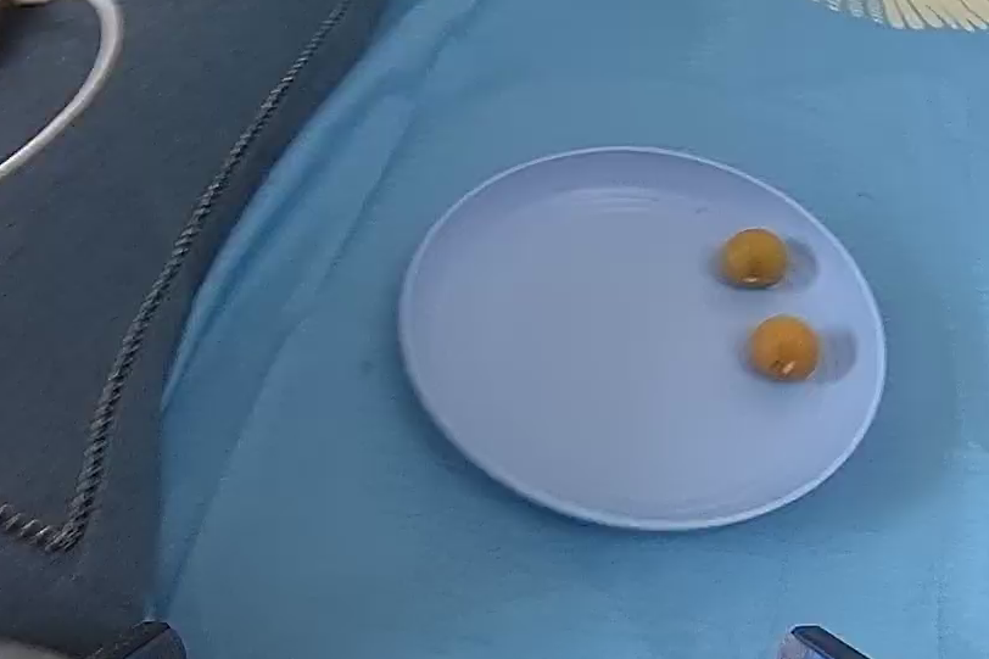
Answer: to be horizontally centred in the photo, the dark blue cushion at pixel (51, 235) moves right.
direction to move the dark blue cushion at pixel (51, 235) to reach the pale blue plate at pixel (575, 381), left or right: right
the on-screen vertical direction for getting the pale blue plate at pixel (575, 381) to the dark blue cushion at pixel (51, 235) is up
